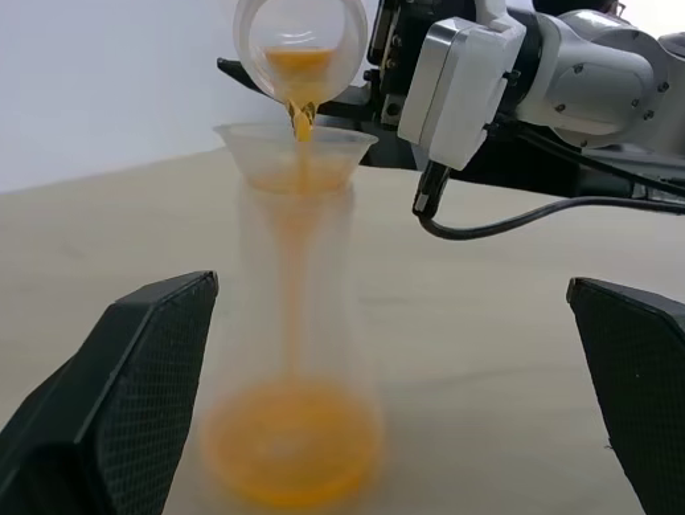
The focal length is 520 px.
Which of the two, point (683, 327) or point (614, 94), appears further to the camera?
point (614, 94)

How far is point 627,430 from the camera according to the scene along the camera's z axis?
0.08 m

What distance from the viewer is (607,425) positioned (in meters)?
0.09

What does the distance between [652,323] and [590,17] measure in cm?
21.5

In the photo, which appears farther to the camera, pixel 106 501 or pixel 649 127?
pixel 649 127

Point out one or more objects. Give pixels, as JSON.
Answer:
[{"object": "funnel", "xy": [296, 146]}, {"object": "bottle", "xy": [294, 338]}, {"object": "orange liquid", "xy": [294, 437]}]

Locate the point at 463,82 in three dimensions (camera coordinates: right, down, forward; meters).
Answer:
(0.041, -0.060, 0.177)

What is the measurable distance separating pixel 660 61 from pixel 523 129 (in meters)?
0.07

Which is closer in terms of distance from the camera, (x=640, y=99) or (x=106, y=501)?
(x=106, y=501)

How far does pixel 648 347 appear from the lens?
74 millimetres

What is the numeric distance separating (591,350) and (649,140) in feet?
0.66

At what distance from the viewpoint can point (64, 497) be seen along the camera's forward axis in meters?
0.06

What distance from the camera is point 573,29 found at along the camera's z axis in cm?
22.6

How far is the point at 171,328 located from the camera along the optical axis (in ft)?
0.26

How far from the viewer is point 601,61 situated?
0.22 meters

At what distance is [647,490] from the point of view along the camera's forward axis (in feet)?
0.23

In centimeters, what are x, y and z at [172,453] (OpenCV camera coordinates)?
(-2.5, 2.9, 7.8)

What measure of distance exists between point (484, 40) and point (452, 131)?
0.03 m
